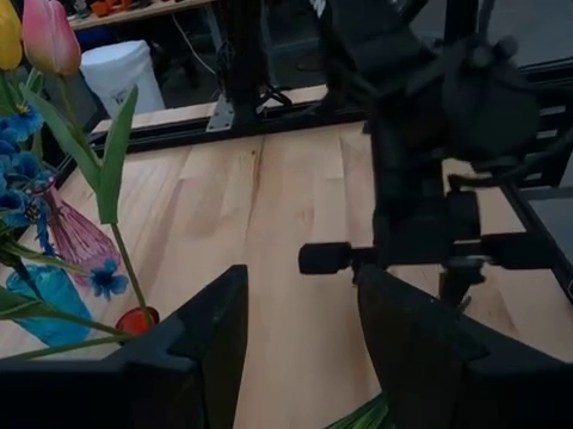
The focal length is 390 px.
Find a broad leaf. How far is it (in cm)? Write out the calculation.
Location: (110, 179)
Edges: (104, 223), (124, 100)
Size in the image = √((124 - 104)² + (223 - 100)²) = 125 px
True size ≈ 8.8 cm
Distance = focal length · true size / size in the image = 390 · 8.8 / 125 = 27.5 cm
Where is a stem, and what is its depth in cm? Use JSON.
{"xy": [142, 304], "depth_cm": 31.1}
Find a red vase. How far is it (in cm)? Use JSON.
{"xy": [131, 325], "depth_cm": 31.3}
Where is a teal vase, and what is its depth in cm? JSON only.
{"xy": [60, 333], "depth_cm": 42.6}
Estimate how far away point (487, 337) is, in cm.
6.5
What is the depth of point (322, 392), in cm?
35.1
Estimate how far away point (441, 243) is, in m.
0.256
